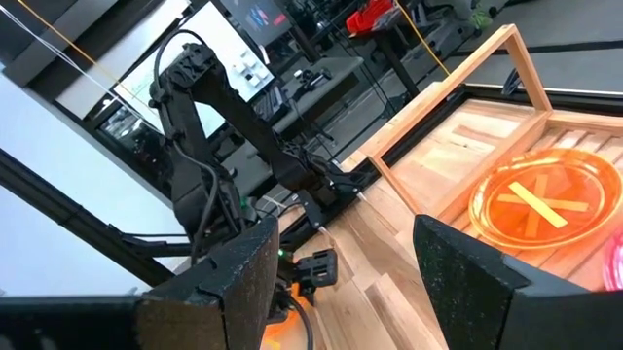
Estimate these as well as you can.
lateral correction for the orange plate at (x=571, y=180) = right
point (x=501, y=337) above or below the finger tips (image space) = below
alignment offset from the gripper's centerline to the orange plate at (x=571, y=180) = right: 12 inches and down: 3 inches
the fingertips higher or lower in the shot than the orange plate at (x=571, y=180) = lower
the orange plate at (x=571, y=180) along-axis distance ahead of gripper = 10 inches
